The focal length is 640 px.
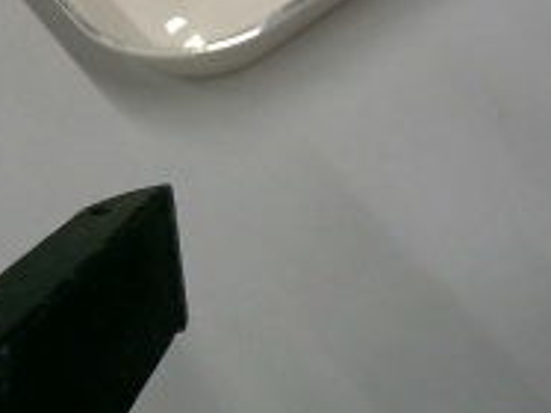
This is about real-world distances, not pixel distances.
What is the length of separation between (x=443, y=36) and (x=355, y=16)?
24mm

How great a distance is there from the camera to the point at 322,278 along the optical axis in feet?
0.452

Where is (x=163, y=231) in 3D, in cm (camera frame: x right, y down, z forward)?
(-1.4, 0.3, 8.9)

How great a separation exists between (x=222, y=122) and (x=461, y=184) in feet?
0.192

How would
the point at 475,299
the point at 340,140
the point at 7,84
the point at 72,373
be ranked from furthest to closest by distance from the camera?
1. the point at 7,84
2. the point at 340,140
3. the point at 475,299
4. the point at 72,373

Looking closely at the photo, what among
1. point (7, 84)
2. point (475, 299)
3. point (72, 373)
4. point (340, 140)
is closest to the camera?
point (72, 373)

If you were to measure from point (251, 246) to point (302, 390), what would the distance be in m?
0.032

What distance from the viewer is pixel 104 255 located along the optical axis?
77 mm

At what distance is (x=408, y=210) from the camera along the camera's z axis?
141 millimetres

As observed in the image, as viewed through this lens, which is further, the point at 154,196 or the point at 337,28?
the point at 337,28

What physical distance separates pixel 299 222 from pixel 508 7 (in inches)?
3.19

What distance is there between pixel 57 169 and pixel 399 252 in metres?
0.080

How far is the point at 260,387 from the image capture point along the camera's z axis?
131 mm

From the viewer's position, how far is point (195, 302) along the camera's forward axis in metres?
0.140

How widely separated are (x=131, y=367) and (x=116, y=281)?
0.011m

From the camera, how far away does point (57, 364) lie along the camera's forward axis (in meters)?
0.069

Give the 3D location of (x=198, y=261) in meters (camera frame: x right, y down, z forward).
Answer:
(-0.015, 0.011, 0.144)

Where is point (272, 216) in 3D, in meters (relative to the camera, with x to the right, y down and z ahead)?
(0.000, 0.002, 0.145)

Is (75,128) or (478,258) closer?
(478,258)

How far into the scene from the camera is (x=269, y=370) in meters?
0.132

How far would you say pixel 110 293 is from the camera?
78 mm

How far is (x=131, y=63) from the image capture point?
0.555 ft

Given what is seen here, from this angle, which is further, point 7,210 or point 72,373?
point 7,210
